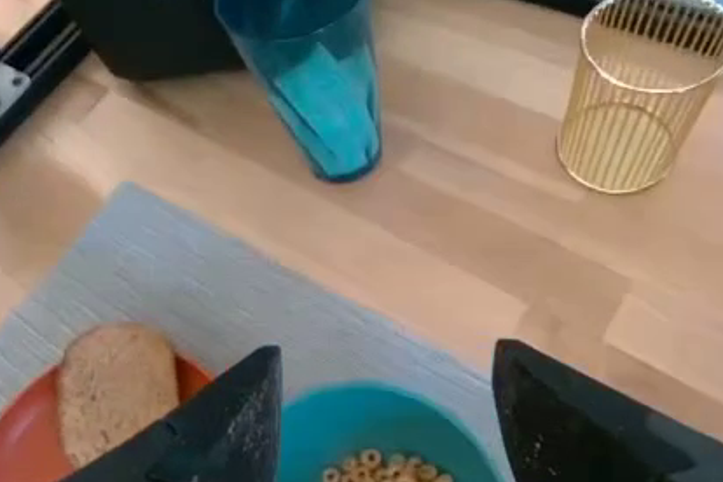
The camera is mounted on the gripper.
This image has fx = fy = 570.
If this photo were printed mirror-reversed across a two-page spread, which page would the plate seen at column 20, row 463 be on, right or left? right
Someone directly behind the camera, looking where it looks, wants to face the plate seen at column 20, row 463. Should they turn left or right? left
